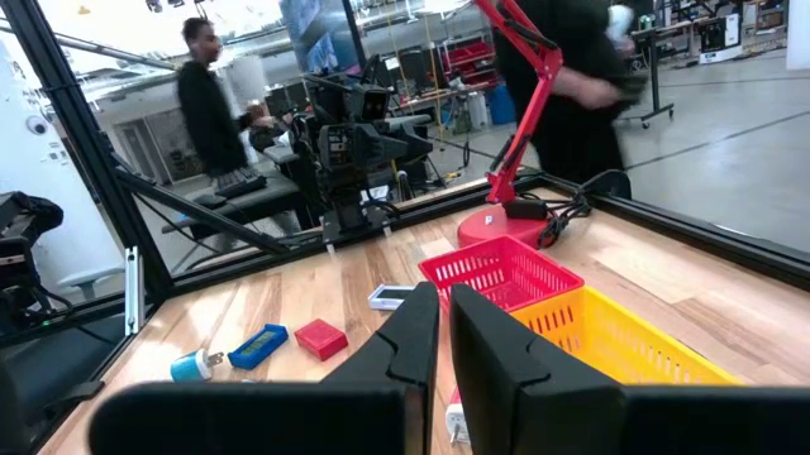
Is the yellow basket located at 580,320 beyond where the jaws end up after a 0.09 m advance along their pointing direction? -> yes
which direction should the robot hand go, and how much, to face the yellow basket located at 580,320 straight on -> right 0.133 m, down 0.133 m
